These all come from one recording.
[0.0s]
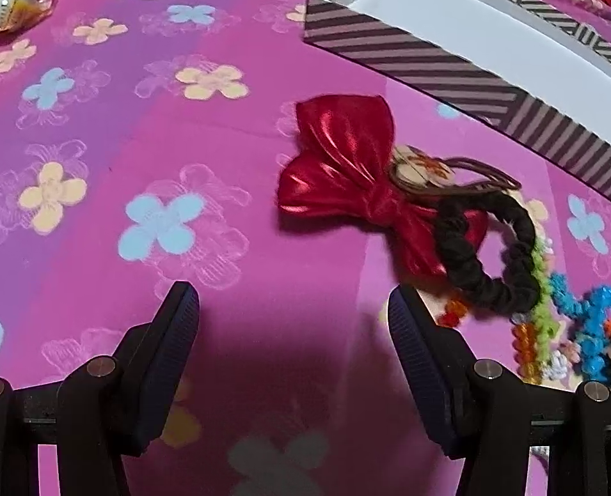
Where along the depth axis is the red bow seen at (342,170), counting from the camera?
Roughly 16.8 cm.

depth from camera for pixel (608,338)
Roughly 14.9 cm.

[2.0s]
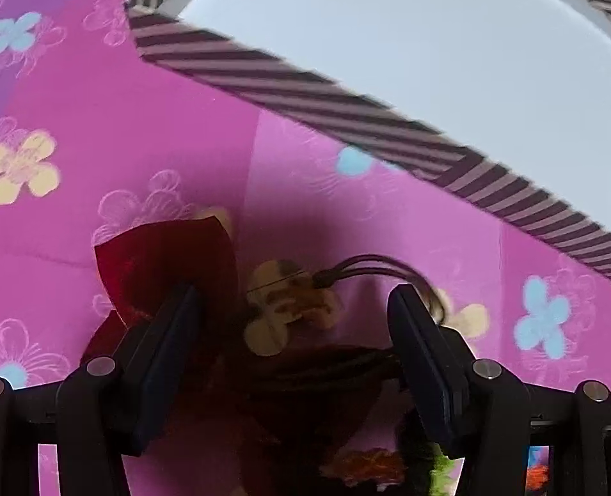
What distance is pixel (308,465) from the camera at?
Roughly 12.1 cm.

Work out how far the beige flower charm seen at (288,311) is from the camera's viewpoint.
Roughly 13.5 cm.

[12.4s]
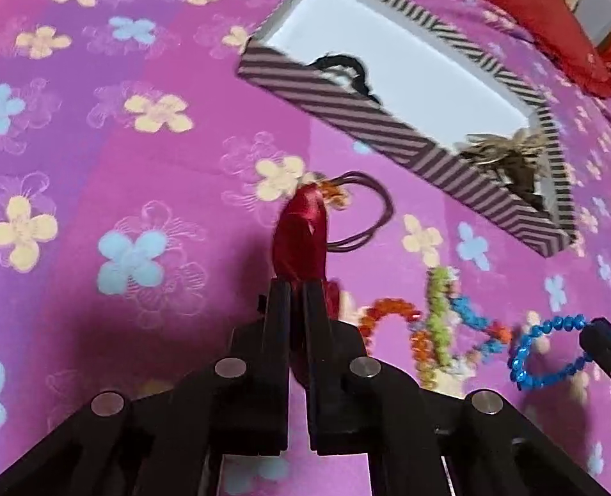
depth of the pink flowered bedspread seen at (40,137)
Roughly 18.9 cm.

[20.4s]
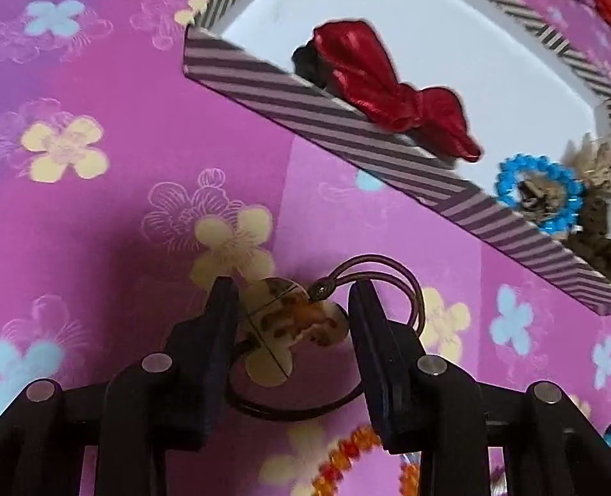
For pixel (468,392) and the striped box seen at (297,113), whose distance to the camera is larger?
The striped box seen at (297,113).

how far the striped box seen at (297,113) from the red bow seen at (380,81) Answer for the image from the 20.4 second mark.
Roughly 4.4 cm.

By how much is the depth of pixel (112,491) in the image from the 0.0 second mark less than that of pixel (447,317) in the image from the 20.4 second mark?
14.1 cm.

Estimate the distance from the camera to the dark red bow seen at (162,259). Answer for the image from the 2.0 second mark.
Roughly 11.6 cm.

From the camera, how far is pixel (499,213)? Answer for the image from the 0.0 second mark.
Roughly 17.6 cm.

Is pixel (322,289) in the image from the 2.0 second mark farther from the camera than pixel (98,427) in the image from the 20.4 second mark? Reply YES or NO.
YES.

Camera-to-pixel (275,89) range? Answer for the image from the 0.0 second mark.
Roughly 21.9 cm.

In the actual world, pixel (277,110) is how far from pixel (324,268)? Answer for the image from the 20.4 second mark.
Roughly 7.6 cm.

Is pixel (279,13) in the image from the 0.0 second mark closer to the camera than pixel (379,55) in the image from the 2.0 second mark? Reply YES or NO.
NO.

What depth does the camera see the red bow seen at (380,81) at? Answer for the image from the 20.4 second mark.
Roughly 17.4 cm.

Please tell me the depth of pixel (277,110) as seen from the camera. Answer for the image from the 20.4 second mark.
Roughly 17.6 cm.

